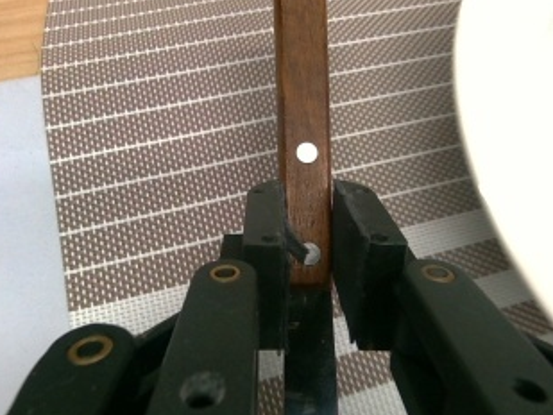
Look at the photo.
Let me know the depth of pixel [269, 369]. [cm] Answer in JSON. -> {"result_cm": 10.5}
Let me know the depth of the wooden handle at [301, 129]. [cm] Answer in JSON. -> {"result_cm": 10.3}
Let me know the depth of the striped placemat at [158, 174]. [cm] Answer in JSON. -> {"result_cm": 13.4}
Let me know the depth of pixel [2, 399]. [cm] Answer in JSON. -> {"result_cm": 11.0}
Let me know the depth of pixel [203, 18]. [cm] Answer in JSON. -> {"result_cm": 15.8}
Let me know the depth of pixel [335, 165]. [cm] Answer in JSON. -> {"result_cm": 14.1}
